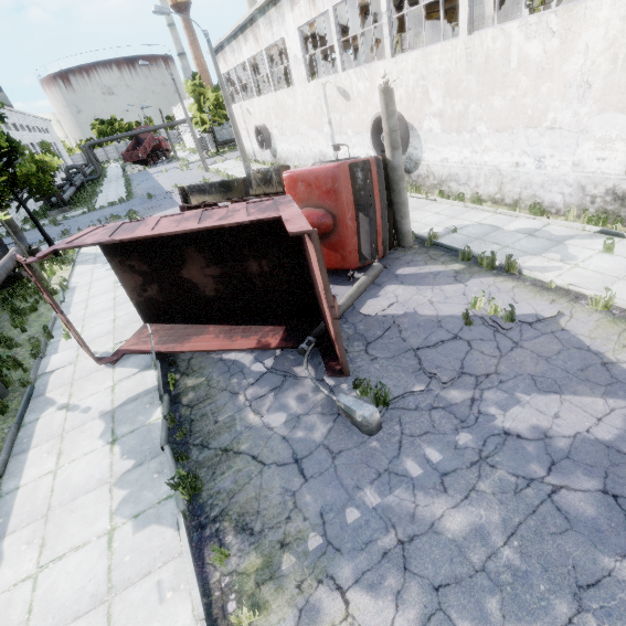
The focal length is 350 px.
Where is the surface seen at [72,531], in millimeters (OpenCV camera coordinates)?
(-3701, 3380, 5639)

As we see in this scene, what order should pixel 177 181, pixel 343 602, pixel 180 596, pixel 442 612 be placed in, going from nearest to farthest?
pixel 442 612 → pixel 343 602 → pixel 180 596 → pixel 177 181

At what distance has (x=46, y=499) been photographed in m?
6.31

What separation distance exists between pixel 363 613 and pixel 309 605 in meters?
0.63

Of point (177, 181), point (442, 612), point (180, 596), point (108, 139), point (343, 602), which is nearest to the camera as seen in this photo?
point (442, 612)

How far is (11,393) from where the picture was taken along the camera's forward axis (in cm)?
951

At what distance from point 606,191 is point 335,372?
30.9 feet

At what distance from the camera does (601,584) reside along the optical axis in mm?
3572

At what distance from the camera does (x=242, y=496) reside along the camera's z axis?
5451mm

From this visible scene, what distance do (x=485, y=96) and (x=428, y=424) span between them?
1157 cm

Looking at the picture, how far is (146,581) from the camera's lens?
4761 mm

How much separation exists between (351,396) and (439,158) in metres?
12.4

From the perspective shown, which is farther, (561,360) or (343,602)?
(561,360)

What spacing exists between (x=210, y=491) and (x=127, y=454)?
2.14m

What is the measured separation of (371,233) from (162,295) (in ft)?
20.3

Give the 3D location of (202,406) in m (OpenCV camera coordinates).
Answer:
(-2.24, 1.93, 7.37)

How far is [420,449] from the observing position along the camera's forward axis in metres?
5.37

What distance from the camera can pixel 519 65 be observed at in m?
10.3

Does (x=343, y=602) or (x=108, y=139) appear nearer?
(x=343, y=602)

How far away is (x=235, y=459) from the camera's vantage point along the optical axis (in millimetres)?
6053

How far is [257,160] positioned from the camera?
3469cm

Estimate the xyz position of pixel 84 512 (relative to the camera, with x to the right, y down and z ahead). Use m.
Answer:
(-3.67, 3.22, 5.88)

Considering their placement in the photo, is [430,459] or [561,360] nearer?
[430,459]
